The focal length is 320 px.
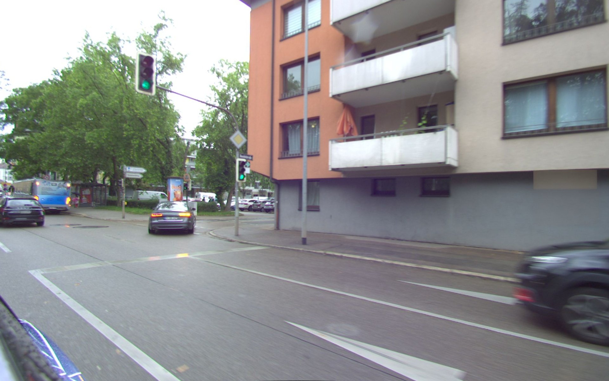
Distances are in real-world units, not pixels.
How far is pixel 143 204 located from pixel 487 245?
106 ft

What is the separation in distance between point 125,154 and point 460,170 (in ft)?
91.9

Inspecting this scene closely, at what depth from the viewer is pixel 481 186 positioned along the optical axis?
1010cm

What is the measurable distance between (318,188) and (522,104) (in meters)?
8.24

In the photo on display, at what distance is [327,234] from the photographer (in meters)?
13.7

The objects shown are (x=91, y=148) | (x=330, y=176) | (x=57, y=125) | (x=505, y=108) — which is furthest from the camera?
(x=57, y=125)

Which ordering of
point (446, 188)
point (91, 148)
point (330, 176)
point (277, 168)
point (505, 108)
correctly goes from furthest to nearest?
1. point (91, 148)
2. point (277, 168)
3. point (330, 176)
4. point (446, 188)
5. point (505, 108)

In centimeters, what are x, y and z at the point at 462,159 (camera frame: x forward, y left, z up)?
(1014, -521, 92)

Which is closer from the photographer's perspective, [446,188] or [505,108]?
[505,108]

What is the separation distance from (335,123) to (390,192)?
3.53 m

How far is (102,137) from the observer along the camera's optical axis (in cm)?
2758

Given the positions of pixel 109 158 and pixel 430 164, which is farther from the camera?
pixel 109 158

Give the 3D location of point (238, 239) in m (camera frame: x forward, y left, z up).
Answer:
(12.88, 2.50, -1.97)

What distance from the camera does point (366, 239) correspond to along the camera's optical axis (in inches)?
472

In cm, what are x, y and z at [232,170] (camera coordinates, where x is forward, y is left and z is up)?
(3368, 721, 201)

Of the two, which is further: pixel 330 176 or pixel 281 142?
pixel 281 142

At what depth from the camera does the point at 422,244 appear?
1091 cm

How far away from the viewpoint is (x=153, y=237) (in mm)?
13008

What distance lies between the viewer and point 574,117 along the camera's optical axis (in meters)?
8.75

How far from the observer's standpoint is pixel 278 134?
15.1 meters

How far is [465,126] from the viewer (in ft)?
33.2

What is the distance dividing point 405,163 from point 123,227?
49.2 feet

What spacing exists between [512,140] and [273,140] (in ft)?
31.6
